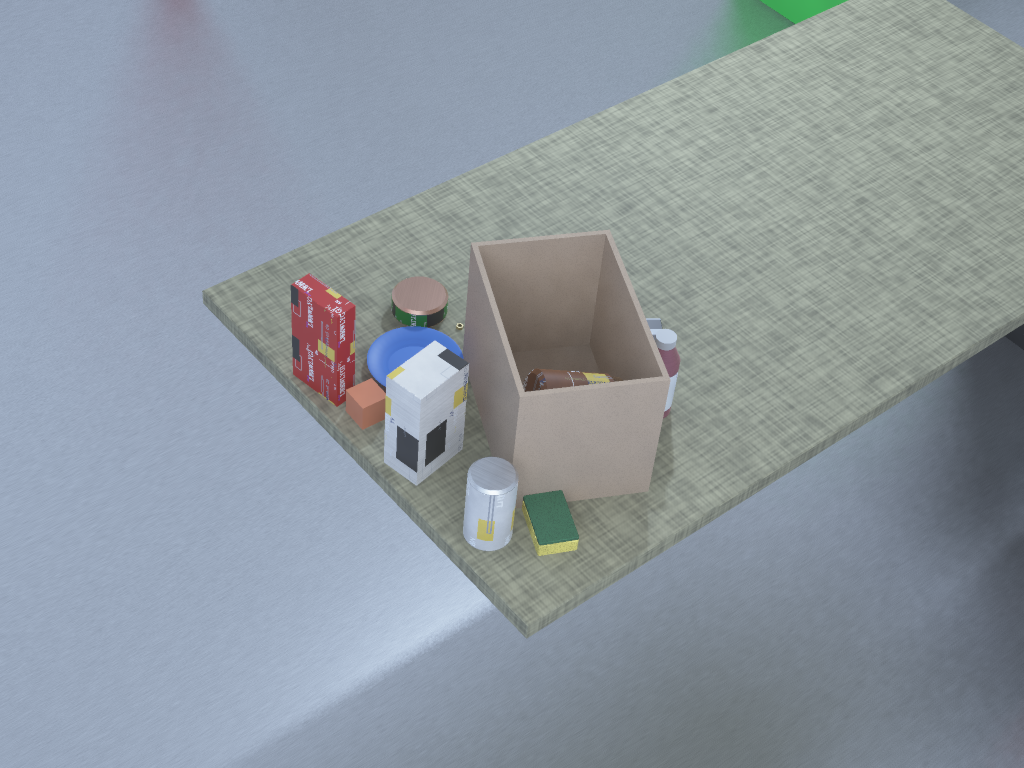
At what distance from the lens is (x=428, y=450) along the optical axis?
2.288 m

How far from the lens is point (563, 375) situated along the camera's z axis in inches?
88.82

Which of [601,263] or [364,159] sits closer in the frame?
[601,263]

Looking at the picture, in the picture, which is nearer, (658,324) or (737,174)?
(658,324)

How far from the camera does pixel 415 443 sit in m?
2.260

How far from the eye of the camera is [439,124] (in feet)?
14.525

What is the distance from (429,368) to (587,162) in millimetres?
743

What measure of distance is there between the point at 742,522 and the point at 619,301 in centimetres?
130.7

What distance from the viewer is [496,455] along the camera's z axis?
91.86 inches

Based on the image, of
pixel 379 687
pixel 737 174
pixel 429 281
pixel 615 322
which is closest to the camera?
pixel 615 322

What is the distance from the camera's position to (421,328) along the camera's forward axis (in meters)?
2.513

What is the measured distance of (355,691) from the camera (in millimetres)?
3184

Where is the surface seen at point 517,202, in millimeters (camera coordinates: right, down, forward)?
(9, -295, 2758)

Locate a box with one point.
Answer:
(323,338)

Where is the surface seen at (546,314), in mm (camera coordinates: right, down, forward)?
(50, -101, 2467)

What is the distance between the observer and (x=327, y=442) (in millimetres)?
3618

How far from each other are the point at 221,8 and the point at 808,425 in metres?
2.816

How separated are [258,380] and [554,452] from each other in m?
1.620

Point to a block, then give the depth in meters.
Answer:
[366, 403], 2.359 meters
